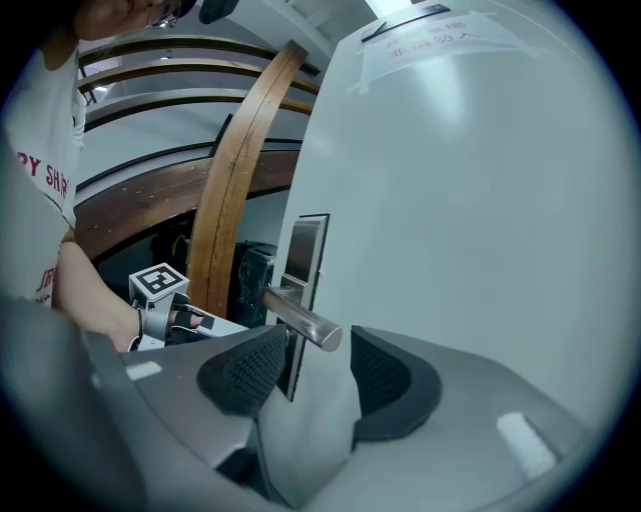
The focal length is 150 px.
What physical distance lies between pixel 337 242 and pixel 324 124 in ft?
0.924

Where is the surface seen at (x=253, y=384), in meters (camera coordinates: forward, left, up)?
(0.060, 0.034, -0.067)

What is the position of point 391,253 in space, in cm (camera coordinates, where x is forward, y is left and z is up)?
(15.3, -7.6, 0.1)

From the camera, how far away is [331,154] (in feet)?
0.793

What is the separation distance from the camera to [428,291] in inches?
4.85

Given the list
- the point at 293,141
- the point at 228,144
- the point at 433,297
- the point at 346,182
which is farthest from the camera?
the point at 293,141

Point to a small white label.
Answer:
(521, 443)

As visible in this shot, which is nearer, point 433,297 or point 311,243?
point 433,297

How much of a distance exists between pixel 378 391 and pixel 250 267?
1.163m

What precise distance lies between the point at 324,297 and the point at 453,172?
0.213m

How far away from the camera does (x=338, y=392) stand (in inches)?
6.36

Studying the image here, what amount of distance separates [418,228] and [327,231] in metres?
0.120

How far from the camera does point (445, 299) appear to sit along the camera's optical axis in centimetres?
11.2

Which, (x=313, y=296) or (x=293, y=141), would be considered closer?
(x=313, y=296)

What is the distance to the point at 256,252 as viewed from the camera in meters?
1.101

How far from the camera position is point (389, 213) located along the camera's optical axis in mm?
160

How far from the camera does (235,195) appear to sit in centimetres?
49.9

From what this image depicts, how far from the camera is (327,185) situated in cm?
23.3
